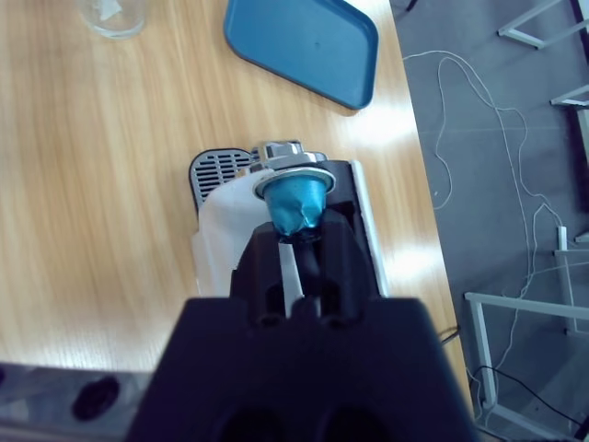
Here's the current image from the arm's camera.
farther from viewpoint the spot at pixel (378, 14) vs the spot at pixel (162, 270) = spot at pixel (378, 14)
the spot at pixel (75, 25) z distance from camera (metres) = 0.278
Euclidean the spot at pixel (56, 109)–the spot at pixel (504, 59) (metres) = 2.961
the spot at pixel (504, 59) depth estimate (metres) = 2.158
